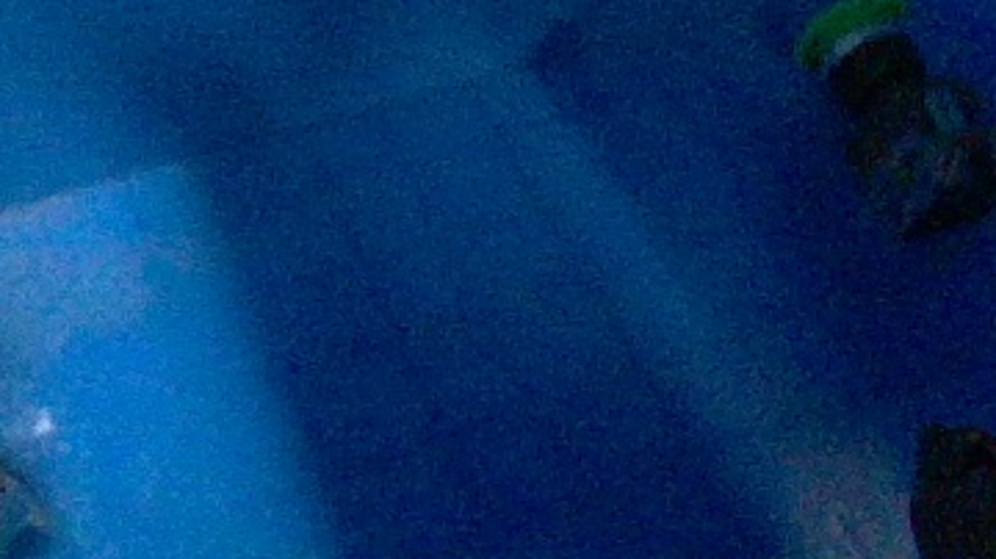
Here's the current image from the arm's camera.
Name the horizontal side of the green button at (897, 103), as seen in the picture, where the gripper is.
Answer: Left.
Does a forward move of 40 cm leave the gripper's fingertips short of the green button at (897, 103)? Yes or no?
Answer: No.
